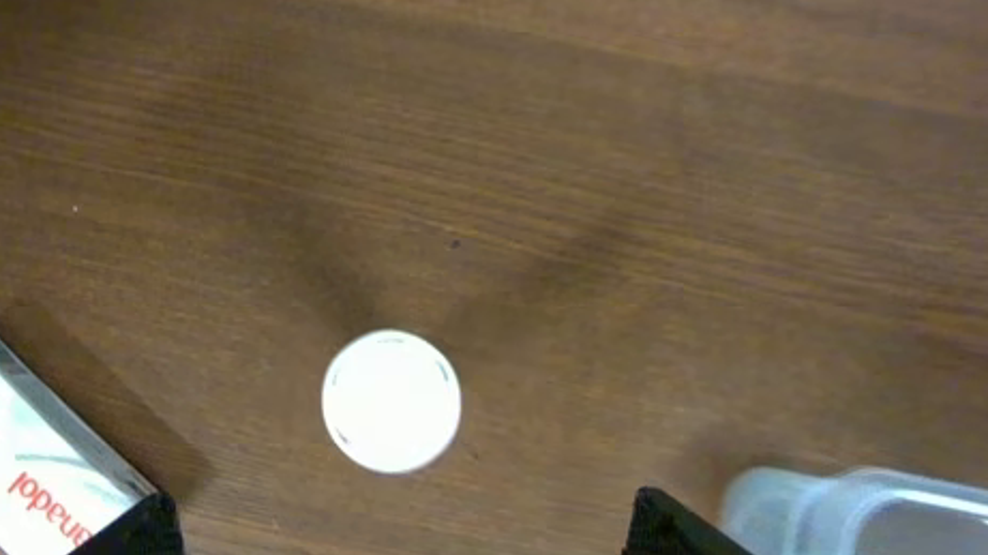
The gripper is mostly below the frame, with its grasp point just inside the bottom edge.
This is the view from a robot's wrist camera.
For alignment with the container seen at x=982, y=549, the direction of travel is right.
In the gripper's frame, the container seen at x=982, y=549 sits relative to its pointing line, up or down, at 6 inches down.
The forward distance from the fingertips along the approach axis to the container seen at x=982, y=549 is 6 inches.
